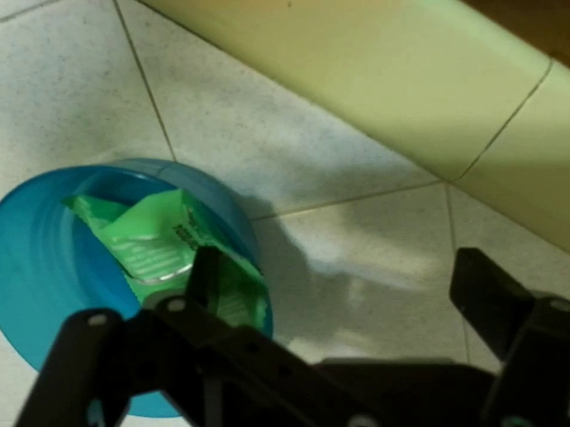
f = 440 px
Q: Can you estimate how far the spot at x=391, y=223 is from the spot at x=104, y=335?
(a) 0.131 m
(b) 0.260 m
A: a
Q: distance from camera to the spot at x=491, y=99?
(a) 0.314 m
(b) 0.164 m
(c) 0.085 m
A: b
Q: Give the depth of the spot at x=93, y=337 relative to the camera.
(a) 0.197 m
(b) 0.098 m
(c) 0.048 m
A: b
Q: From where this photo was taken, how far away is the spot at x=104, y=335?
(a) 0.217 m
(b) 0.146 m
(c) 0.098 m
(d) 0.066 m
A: c
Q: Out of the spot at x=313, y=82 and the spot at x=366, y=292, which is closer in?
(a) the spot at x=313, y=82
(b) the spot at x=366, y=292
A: a
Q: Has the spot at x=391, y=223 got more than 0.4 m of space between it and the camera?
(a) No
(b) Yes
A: a
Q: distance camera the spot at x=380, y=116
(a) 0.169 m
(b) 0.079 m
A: a
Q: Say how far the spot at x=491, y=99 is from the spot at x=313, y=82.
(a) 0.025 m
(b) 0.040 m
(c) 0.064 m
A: c
